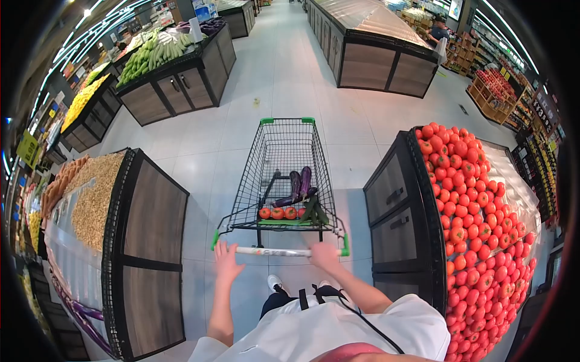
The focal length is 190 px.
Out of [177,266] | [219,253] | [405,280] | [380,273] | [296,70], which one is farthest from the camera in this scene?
[296,70]

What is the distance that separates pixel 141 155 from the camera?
1.056 m

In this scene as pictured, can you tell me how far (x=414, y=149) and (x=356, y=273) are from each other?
108.2 cm

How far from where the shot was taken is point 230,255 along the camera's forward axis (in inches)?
23.12

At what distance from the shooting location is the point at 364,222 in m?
1.477

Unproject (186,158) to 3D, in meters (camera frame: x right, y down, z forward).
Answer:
(-1.206, -0.313, 1.985)

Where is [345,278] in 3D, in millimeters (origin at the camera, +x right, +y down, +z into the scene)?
(187, 298, 515)

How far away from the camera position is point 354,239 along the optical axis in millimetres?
1454

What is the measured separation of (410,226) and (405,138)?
1.629 feet

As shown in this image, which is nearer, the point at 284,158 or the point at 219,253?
the point at 219,253

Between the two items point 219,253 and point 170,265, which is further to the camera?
point 170,265

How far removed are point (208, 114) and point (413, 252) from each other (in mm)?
2536

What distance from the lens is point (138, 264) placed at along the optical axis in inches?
34.70

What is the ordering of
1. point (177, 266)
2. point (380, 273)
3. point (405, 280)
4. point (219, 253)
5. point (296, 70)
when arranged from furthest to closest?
point (296, 70) > point (177, 266) > point (380, 273) > point (405, 280) > point (219, 253)

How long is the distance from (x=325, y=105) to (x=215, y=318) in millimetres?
2304

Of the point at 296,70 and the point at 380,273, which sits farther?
the point at 296,70

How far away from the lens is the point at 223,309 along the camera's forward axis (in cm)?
42.4

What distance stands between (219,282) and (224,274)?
3.4cm

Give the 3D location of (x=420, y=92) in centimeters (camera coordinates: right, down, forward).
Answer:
(191.0, -131.5, 190.7)

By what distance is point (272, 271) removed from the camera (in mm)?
1381

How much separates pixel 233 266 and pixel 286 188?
0.775m

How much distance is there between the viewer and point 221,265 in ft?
1.792

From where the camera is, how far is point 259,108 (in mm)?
2134
